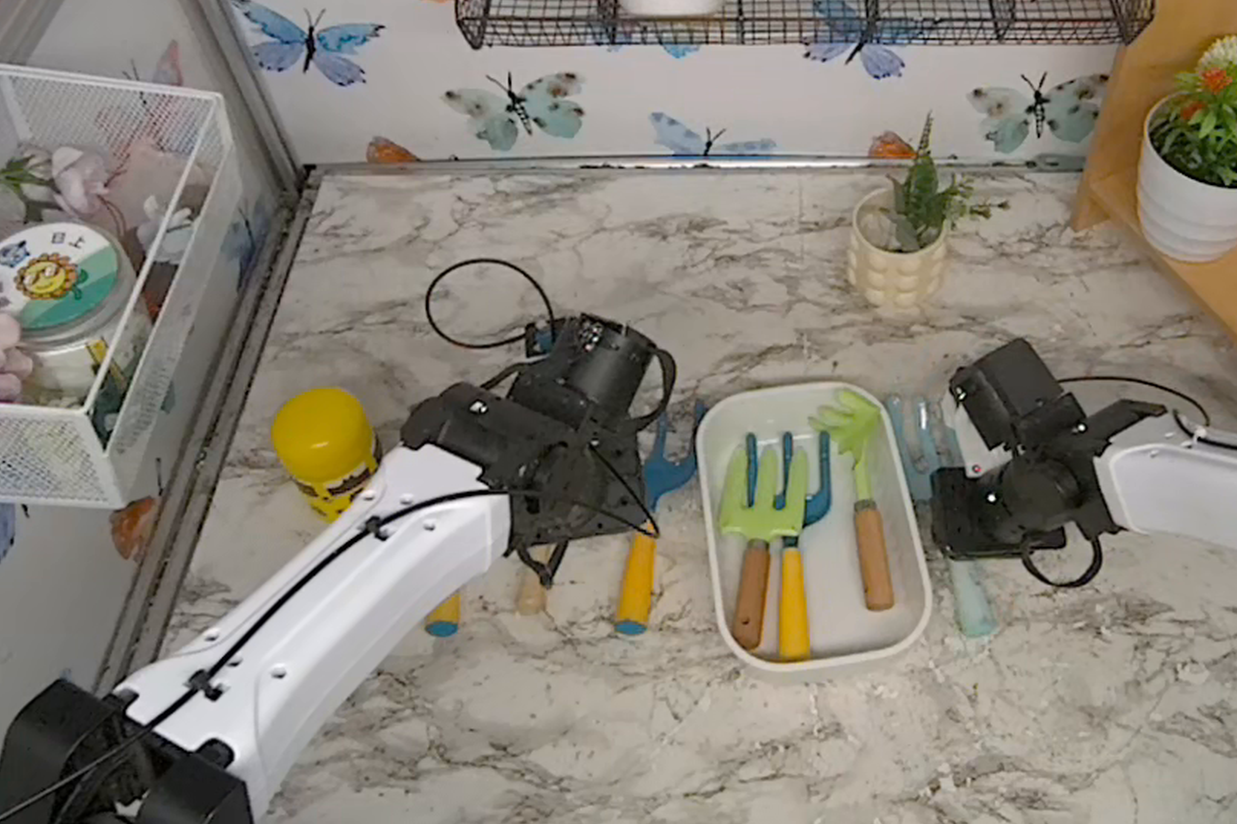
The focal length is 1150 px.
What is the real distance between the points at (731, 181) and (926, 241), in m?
0.262
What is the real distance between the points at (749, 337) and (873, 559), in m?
0.265
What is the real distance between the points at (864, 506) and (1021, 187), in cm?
43.6
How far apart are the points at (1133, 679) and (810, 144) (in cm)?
64.0
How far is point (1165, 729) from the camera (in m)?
0.866
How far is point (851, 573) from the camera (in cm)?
94.0
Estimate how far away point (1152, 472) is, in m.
0.653
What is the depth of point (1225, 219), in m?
1.012
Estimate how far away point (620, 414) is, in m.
0.683
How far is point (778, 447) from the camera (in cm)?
101.1
